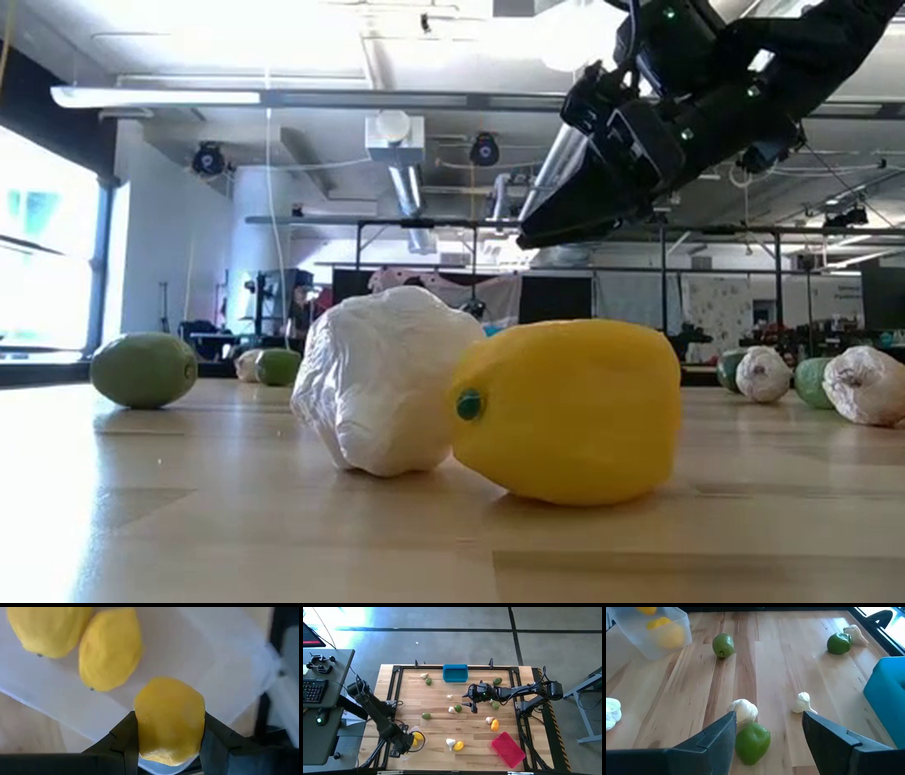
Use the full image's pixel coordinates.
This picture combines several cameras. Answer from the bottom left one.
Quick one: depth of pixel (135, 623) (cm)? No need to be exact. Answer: About 12 centimetres.
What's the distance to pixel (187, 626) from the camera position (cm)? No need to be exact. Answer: 16 centimetres, roughly.
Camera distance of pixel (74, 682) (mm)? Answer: Its depth is about 166 millimetres.
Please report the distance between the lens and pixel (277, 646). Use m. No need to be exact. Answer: 0.19 metres.
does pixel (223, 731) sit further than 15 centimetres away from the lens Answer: Nope.
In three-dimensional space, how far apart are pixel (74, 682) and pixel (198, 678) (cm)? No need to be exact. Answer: It's about 13 centimetres.
